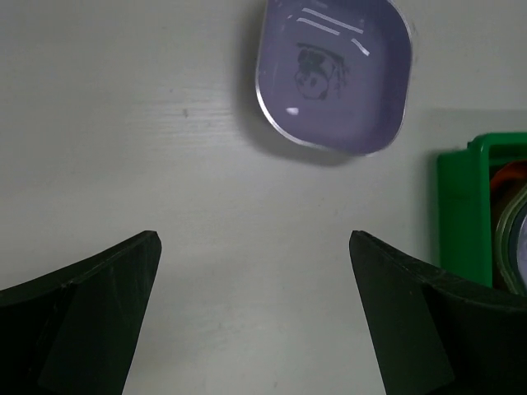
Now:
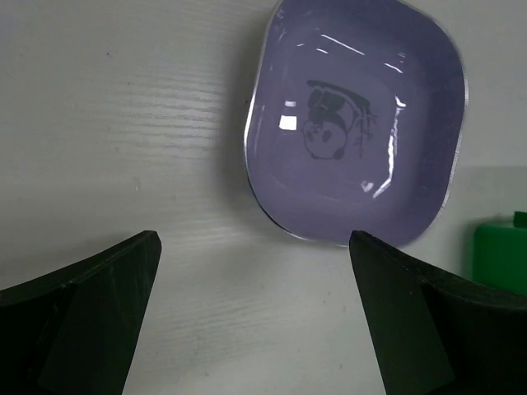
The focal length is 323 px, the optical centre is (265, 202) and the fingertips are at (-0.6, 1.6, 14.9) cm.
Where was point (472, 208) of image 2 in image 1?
[434, 140]
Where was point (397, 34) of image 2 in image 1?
[356, 5]
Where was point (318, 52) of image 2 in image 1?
[302, 21]
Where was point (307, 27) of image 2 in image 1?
[293, 3]
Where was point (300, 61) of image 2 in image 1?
[291, 28]
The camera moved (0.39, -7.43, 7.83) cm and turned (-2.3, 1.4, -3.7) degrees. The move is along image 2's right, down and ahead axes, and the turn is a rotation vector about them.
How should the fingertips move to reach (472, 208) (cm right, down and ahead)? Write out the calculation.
Same point in image 1: (434, 140)
Lens distortion: small
Corrected for the turn = (434, 140) rotated by (2.3, -1.4, 3.7) degrees = (429, 138)
Shift in y = 138 - 208 = -70 px
Pixels from centre = 138 - 202 = -64 px
Depth = (focal length * move down - pixels from centre * move ahead) / shift = (323 * (-7.43) - (-64) * 7.83) / (-70) = (-2399.89 - (-501.12)) / (-70) = -1898.77 / (-70) = 27.1 cm
Right of the camera = (x - centre x) * depth / focal length = (472 - 265) * 27.1 / 323 = 17.4 cm
Down from the camera = (y - centre y) * depth / focal length = (208 - 202) * 27.1 / 323 = 0.5 cm
From the fingertips = (right, down, depth) - fingertips = (17.4, 0.5, 27.1) - (-0.6, 1.6, 14.9) = (18.0, -1.1, 12.2) cm
Between the fingers? no
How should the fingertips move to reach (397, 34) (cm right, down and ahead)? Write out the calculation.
Same point in image 1: (356, 5)
Lens distortion: small
Corrected for the turn = (356, 5) rotated by (2.3, -1.4, 3.7) degrees = (363, -6)
Shift in y = -6 - 34 = -40 px
Pixels from centre = -6 - 202 = -208 px
Depth = (focal length * move down - pixels from centre * move ahead) / shift = (323 * (-7.43) - (-208) * 7.83) / (-40) = (-2399.89 - (-1628.64)) / (-40) = -771.25 / (-40) = 19.3 cm
Right of the camera = (x - centre x) * depth / focal length = (397 - 265) * 19.3 / 323 = 7.9 cm
Down from the camera = (y - centre y) * depth / focal length = (34 - 202) * 19.3 / 323 = -10.0 cm
From the fingertips = (right, down, depth) - fingertips = (7.9, -10.0, 19.3) - (-0.6, 1.6, 14.9) = (8.5, -11.6, 4.4) cm
Between the fingers? no
